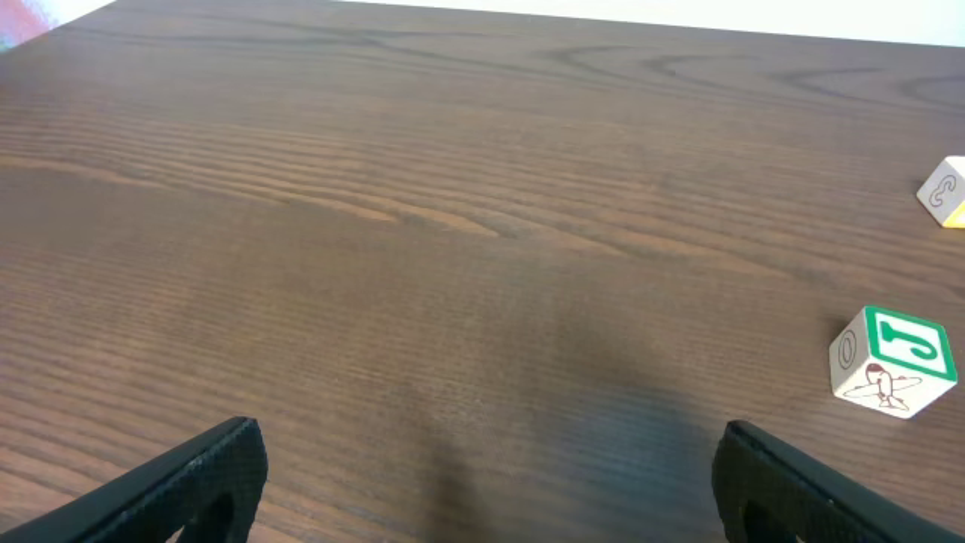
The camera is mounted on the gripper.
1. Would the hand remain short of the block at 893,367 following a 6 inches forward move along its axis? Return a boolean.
false
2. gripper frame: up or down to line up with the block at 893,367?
down
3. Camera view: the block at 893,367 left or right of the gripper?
right
